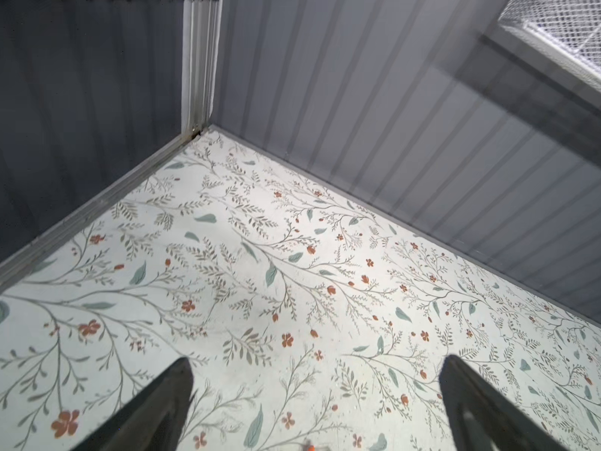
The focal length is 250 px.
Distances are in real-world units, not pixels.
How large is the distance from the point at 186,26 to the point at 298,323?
486mm

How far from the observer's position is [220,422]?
0.256 m

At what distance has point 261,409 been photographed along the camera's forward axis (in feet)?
0.897

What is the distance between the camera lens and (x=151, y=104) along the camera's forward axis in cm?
43.7

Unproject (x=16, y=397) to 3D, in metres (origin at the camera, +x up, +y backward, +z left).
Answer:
(-0.134, -0.227, 0.235)

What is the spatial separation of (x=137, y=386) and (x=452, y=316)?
1.571ft

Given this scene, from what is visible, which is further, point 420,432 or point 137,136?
point 137,136

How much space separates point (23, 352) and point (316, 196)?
0.433m

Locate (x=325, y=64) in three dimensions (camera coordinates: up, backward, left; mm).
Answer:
(275, -461, -47)

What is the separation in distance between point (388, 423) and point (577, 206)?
55.9 centimetres

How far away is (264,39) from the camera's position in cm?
46.6

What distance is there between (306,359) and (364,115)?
0.420m

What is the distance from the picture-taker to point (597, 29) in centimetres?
25.4

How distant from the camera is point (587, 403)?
1.403 ft

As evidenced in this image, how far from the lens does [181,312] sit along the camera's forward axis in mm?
308

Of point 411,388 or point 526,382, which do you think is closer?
point 411,388

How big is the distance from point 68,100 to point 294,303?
35.3cm

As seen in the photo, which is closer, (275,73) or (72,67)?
(72,67)

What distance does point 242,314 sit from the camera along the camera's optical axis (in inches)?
12.96

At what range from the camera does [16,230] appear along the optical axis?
303 mm

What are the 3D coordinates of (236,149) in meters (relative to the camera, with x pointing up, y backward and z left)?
(0.147, -0.536, 0.130)
